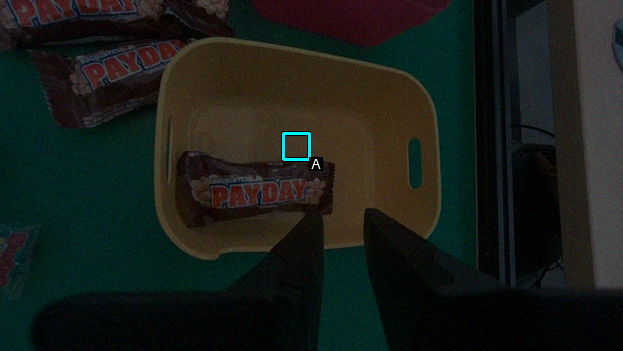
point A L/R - left
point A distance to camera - 220 mm
